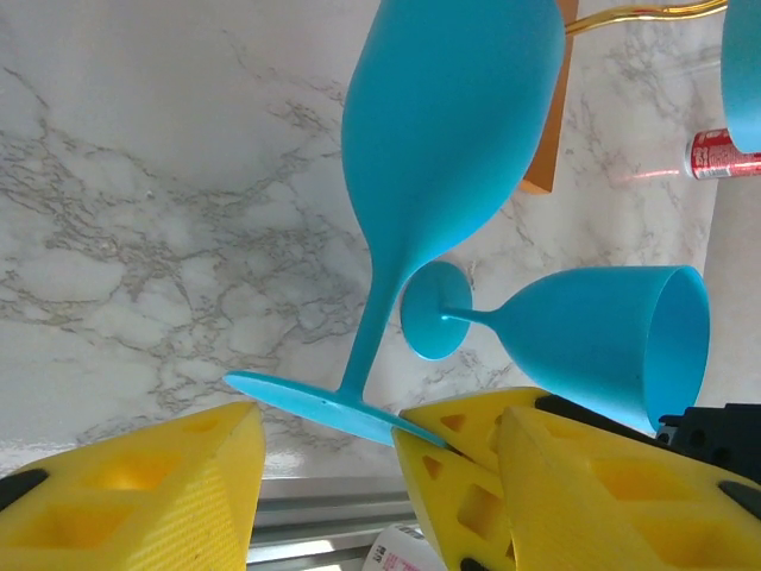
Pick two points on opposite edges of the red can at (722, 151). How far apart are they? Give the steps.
Physical size ≈ 6.0 cm
Opposite edges: (721, 130), (724, 176)
Apparent size = sqrt((724 - 721)^2 + (176 - 130)^2) = 46 px
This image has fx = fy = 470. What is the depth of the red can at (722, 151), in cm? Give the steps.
Depth = focal length * physical size / apparent size = 470 * 6.0 / 46 = 61.3 cm
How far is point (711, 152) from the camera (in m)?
0.606
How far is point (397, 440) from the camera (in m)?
0.124
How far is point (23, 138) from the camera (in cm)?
19.5
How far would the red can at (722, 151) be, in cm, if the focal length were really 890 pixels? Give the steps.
Depth = focal length * physical size / apparent size = 890 * 6.0 / 46 = 116.1 cm
